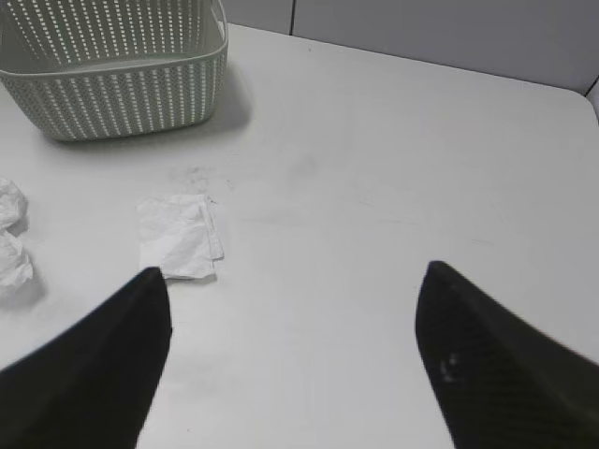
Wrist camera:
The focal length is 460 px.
### Estimate the sideways and vertical offset of the basket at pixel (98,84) from the gripper's line of sight. Answer in centimetres.
16.4 centimetres to the left and 0.5 centimetres up.

### tcp to the basket along the approach axis, how far
Answer in centimetres.
31.0 centimetres.

